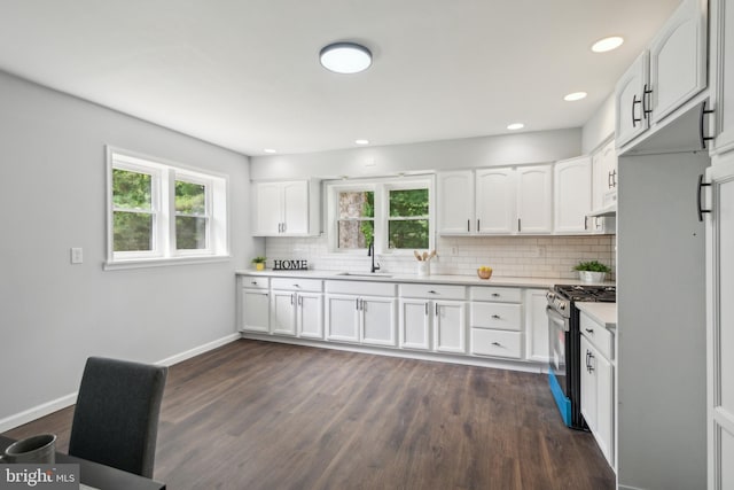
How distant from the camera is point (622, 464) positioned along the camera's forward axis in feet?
5.99

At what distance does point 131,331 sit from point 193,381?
757 millimetres

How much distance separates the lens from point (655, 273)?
1.73 meters

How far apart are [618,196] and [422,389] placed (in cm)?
224

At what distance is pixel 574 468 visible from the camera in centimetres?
211

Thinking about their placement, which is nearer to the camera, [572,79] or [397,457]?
[397,457]

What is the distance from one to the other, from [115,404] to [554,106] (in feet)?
12.0

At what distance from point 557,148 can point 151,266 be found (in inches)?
172

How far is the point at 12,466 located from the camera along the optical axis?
2.52ft

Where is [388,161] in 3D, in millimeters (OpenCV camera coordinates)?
(266, -1050, 4520)

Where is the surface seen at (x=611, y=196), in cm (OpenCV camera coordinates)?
(195, -38, 288)

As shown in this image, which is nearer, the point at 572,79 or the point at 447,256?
the point at 572,79

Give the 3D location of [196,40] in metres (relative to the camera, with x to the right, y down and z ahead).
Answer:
(-1.01, -1.21, 2.13)

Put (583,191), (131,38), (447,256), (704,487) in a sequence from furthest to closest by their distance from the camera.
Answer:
1. (447,256)
2. (583,191)
3. (131,38)
4. (704,487)

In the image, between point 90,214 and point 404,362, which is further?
point 404,362

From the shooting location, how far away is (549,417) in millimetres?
2736

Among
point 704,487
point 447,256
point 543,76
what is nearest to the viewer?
point 704,487

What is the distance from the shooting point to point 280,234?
4980 mm

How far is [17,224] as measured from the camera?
2.59 metres

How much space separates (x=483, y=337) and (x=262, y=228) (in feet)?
10.7

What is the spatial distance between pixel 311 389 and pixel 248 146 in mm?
3011

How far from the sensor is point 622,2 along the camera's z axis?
1.80 metres

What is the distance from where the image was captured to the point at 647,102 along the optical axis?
5.12 ft
